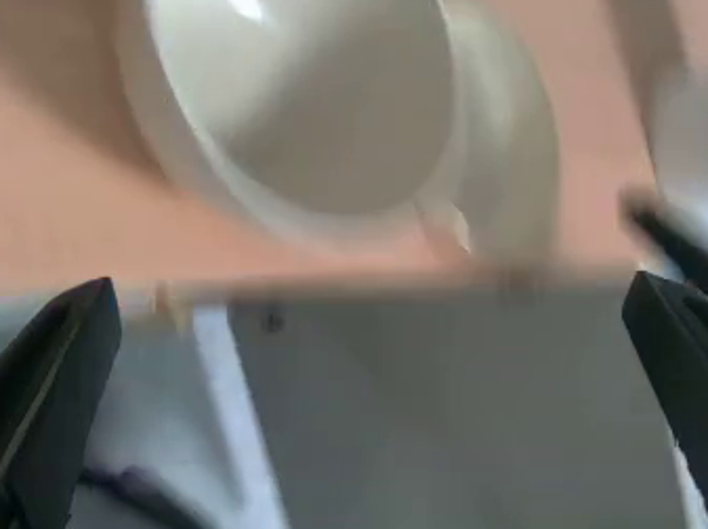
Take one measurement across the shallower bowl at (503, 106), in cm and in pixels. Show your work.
Real size ~ 13.7 cm
Edges: (500, 21), (510, 256)
Size in the image = sqrt((510 - 500)**2 + (256 - 21)**2) = 235 px
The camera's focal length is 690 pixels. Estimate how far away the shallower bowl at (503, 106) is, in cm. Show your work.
Distance = focal length * real size / size in the image = 690 * 13.7 / 235 = 40.2 cm
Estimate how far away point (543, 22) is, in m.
0.474
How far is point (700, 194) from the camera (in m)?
0.566
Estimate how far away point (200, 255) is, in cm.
26.3
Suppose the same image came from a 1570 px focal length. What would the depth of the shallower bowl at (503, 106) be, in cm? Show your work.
Distance = focal length * real size / size in the image = 1570 * 13.7 / 235 = 91.5 cm
